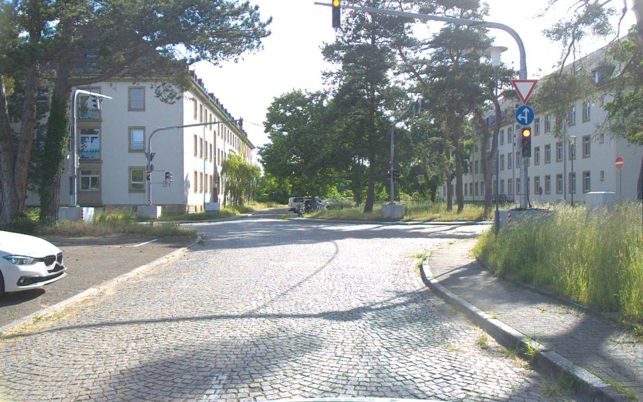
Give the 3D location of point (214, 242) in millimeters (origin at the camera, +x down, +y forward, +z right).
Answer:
(1576, 19943, -4151)

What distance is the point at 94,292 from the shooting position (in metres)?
9.64

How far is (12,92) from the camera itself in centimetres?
2448

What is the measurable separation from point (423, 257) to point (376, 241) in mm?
6240

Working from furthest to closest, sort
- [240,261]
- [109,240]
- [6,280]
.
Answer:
[109,240]
[240,261]
[6,280]

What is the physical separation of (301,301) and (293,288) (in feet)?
3.70

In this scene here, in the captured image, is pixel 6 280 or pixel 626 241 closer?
pixel 626 241

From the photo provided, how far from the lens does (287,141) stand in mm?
55839

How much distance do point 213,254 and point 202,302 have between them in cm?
761

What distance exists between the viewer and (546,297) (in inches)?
314

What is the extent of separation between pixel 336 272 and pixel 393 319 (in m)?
4.43

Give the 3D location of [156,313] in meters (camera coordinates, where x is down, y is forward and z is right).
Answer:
(1.52, 7.48, -2.35)

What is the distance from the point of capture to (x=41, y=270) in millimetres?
8537

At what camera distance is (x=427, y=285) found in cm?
1009

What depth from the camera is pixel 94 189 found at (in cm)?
4869

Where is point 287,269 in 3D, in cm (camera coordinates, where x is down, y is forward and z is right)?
(150, 1179, -85)

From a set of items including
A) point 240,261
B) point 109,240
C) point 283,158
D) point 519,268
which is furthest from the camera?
point 283,158

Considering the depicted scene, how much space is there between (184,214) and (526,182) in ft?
150

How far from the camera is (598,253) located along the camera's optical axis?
6.87 metres

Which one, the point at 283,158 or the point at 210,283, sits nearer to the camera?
the point at 210,283

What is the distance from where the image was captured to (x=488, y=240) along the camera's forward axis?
14.3 m

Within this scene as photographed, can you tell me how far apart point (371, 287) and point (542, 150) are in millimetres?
62370

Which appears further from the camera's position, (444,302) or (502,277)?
(502,277)
